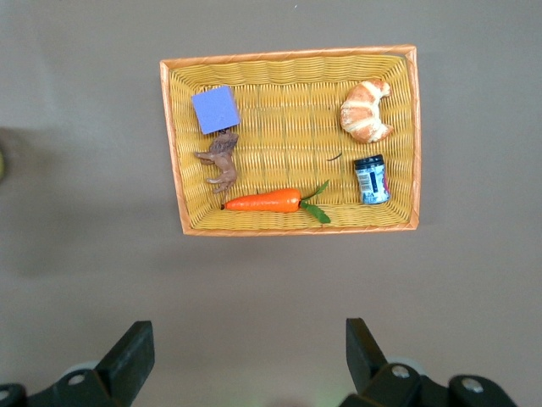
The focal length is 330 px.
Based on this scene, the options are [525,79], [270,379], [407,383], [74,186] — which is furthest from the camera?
[270,379]

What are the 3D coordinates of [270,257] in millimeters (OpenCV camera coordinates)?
(-4, 97, 609)

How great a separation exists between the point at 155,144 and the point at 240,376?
0.48 metres

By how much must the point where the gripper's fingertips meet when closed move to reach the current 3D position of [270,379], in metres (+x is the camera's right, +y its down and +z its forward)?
(0.006, 0.287, 0.483)

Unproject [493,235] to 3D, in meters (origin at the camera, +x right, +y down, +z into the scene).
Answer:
(0.394, 0.054, 0.580)

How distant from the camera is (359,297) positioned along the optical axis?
0.61m

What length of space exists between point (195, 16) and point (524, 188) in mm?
639

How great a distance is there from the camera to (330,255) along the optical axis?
602 mm

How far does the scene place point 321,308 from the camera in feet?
2.03

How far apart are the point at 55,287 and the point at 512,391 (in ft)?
2.99

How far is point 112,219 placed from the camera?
24.15 inches

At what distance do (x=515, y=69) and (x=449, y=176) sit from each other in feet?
0.65

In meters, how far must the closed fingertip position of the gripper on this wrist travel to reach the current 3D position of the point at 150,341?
0.05

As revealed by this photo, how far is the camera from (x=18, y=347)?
0.67 meters

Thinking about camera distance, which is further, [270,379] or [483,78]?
[270,379]

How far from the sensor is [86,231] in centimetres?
62.0

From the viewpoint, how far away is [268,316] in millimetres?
626

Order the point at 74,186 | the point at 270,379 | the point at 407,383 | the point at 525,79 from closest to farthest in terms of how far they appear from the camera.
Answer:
the point at 407,383
the point at 525,79
the point at 74,186
the point at 270,379

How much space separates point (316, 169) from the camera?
0.58m

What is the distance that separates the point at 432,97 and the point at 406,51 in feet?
0.36

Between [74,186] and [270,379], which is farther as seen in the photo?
[270,379]

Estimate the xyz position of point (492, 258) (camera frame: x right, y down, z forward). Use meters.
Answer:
(0.397, 0.096, 0.587)

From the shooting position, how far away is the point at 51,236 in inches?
24.61

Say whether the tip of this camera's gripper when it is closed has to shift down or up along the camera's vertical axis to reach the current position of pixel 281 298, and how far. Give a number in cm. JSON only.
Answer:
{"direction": "down", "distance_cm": 11.8}

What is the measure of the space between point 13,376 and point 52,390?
0.81 m

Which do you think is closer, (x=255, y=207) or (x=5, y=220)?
(x=255, y=207)

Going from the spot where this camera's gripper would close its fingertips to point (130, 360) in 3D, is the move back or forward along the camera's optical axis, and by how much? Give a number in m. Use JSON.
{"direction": "back", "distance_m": 0.039}
